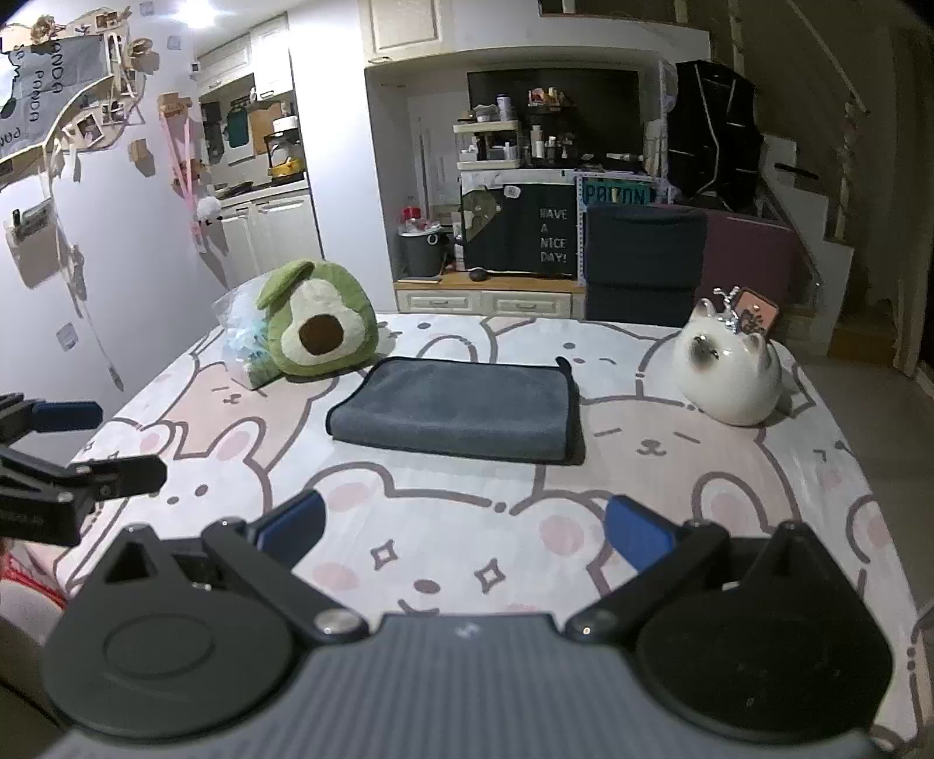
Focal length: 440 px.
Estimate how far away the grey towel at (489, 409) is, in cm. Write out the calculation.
Real size ≈ 31.0 cm
Endpoints: (331, 409), (578, 410)
Size in the image = sqrt((578 - 331)^2 + (410 - 409)^2) = 247 px
Distance = focal length * real size / size in the image = 440 * 31.0 / 247 = 55.2 cm
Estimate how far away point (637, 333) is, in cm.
70.1
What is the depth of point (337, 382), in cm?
65.2
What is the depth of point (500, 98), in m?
1.832
